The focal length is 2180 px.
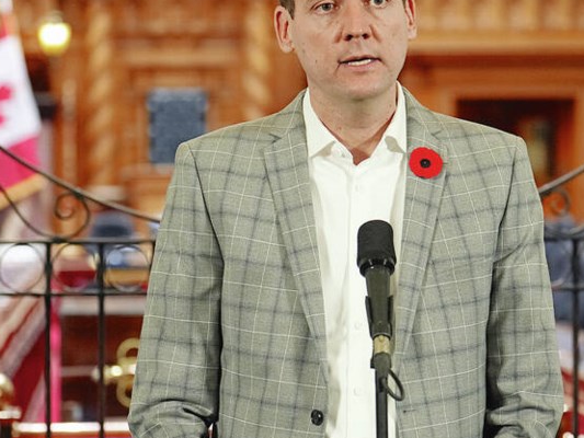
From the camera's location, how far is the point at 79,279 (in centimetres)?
1218

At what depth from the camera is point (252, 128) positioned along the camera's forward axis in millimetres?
2914

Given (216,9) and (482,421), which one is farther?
(216,9)

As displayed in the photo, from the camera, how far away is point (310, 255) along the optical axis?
2715 mm

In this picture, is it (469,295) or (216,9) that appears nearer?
(469,295)

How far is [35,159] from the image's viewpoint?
11.5 metres

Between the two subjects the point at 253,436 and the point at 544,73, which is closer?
the point at 253,436

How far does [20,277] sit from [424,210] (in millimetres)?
10020

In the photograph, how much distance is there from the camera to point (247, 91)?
57.4 ft

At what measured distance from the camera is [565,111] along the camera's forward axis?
62.7ft

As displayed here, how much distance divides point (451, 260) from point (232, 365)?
313 millimetres

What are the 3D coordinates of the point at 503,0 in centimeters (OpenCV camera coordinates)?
(168, -173, 1729)

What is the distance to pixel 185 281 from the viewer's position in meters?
2.76

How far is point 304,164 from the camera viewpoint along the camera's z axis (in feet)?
9.20

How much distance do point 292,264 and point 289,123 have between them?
25cm

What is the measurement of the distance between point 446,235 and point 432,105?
15.1 meters

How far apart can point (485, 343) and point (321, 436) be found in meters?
0.30

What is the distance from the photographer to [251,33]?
1756cm

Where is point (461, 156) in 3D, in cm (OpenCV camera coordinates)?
(22, -8, 286)

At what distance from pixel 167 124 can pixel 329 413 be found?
592 inches

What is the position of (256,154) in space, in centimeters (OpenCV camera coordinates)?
(-5, -8, 286)
